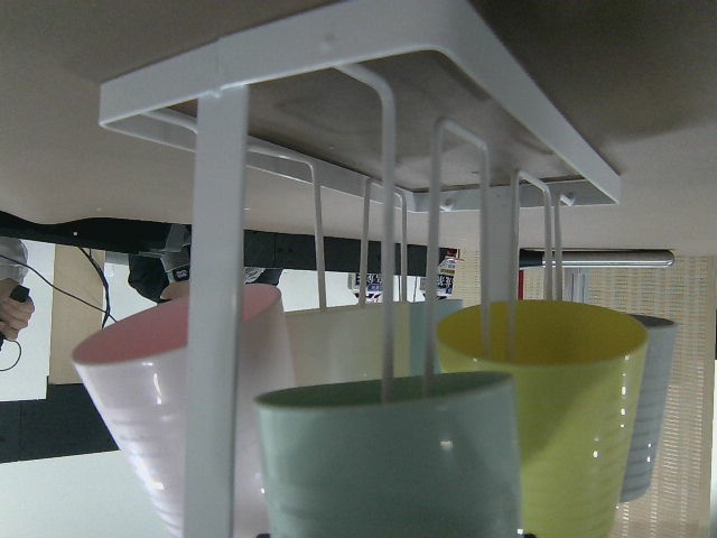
### Camera-to-pixel <681, 53> range?
13.8 cm

### From the camera, how far is pixel <156, 223>?
63.6 cm

### Range to pixel <618, 262>?
73.9 cm

### Is pixel <76, 404> less than 60 cm out from the lens? Yes or no?
no

### Give the depth of pixel <244, 500> relative to the camera.
17.6 cm

### Pixel <260, 326> or pixel <513, 48>: which one is nearer the camera?
pixel <513, 48>

